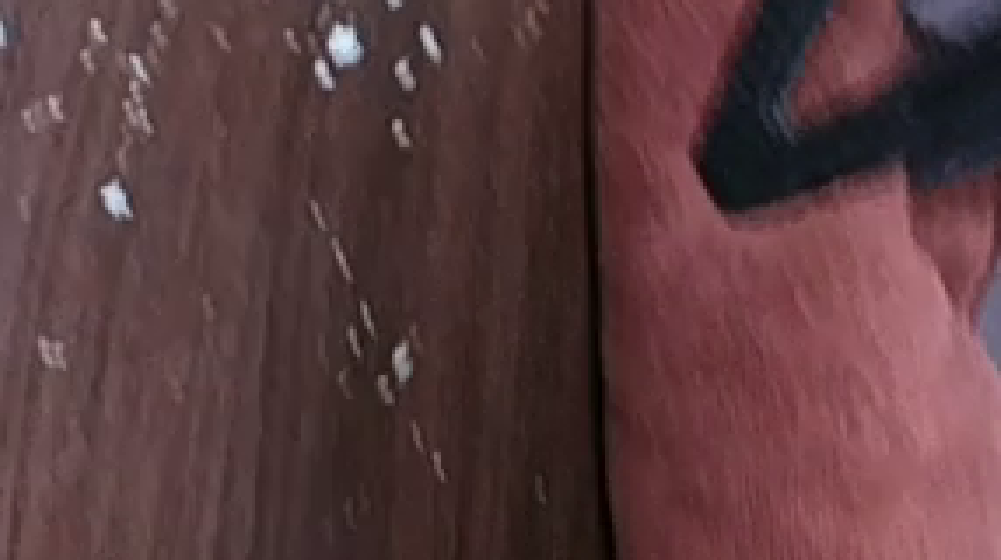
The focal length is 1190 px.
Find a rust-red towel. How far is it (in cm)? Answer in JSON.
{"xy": [827, 533], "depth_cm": 15.6}
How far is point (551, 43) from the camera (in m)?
0.204
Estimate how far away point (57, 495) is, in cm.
14.0
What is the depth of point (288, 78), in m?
0.171
